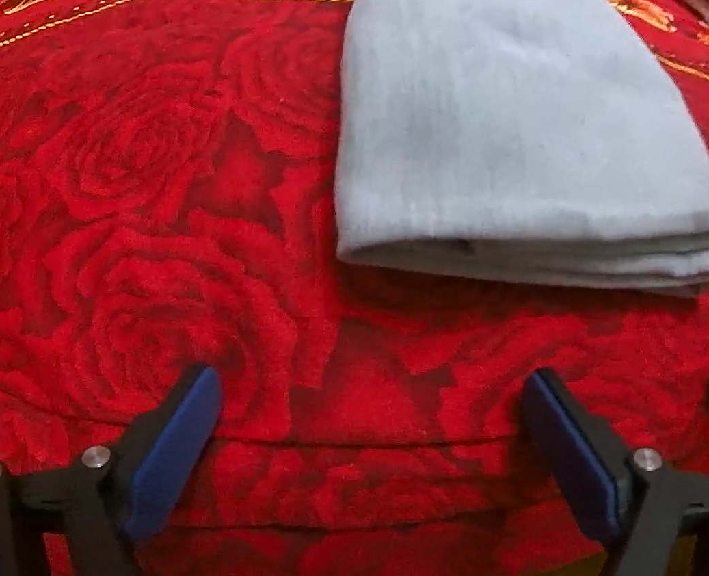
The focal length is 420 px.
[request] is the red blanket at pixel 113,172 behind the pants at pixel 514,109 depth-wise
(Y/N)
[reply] Y
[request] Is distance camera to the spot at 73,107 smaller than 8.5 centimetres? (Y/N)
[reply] N
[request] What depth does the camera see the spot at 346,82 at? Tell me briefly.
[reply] It's roughly 11.3 centimetres from the lens.
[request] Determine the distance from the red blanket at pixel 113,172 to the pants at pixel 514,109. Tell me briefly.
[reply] Somewhere around 14.5 centimetres.
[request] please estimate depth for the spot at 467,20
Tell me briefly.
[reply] Roughly 12.3 centimetres from the viewpoint.
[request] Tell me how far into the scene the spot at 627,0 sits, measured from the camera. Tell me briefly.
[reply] Looks like 29.5 centimetres.
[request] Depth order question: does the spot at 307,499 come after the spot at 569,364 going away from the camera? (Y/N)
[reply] N
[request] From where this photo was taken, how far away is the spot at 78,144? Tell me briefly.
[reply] It's 14.4 centimetres away.
